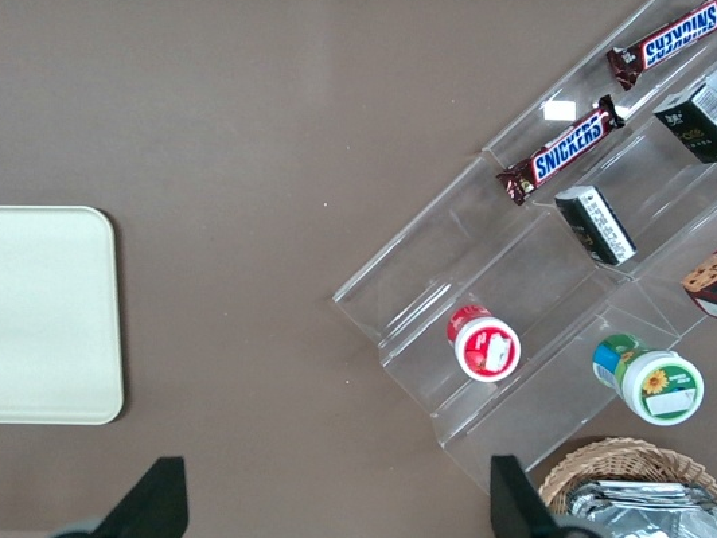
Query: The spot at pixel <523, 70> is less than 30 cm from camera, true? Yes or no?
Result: no
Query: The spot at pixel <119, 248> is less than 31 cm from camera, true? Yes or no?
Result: no
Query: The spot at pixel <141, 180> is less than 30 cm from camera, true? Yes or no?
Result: no
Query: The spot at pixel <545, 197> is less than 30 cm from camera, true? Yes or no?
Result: no
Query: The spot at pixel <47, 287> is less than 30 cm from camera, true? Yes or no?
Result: no
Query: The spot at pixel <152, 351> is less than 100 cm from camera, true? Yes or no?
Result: yes
